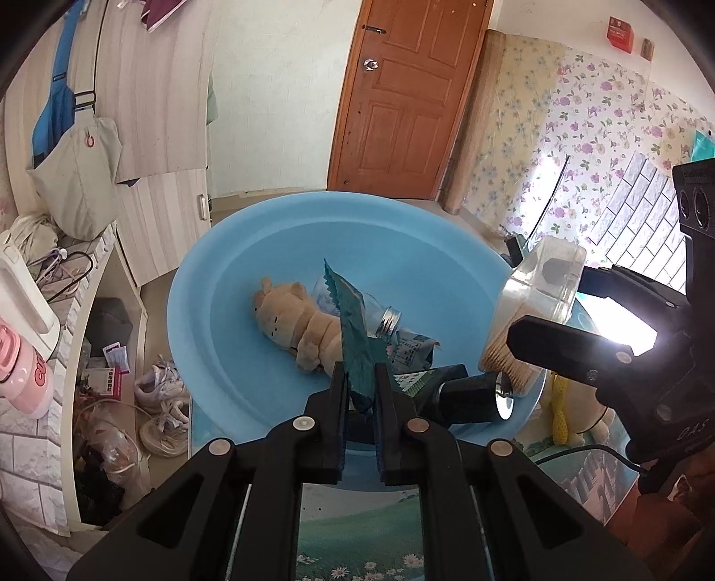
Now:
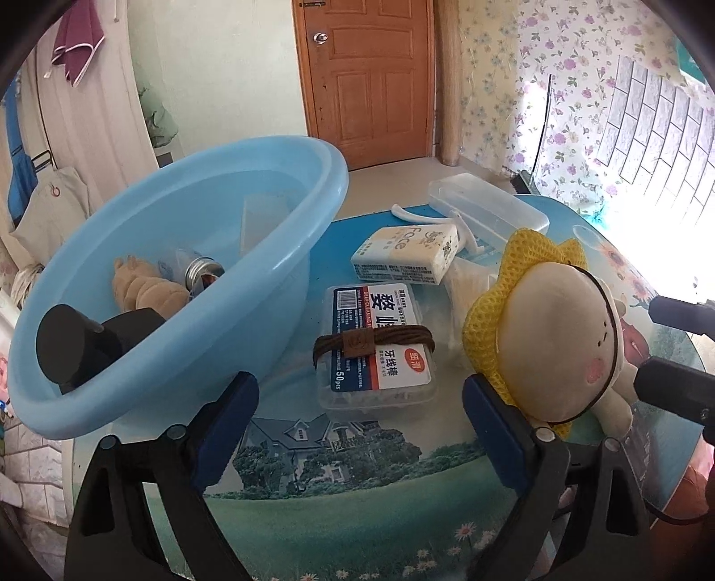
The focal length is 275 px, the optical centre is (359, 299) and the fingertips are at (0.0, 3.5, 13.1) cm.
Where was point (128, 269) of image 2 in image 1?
[294, 296]
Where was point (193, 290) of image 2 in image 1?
[402, 344]
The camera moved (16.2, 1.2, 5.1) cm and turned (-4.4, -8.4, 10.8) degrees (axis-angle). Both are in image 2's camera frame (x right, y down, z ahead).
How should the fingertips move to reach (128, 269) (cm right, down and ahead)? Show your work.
Match in image 1: (294, 296)
Lens distortion: too large to triangulate
Estimated depth ~ 15.7 cm
Right of the camera ~ -18.0 cm
Down from the camera ~ -2.3 cm
From the fingertips = (right, down, depth) - fingertips = (-18.0, -2.3, 15.7) - (0.0, 3.5, 13.1) = (-18.0, -5.8, 2.6) cm
Would the fingertips close on that exact spot? no
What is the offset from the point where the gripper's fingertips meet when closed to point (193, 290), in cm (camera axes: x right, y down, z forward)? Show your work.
Match in image 1: (402, 344)
Lens distortion: too large to triangulate
Estimated depth ~ 15.5 cm
Right of the camera ~ -10.7 cm
Down from the camera ~ -0.6 cm
From the fingertips = (right, down, depth) - fingertips = (-10.7, -0.6, 15.5) - (0.0, 3.5, 13.1) = (-10.7, -4.1, 2.4) cm
Would the fingertips close on that exact spot? no
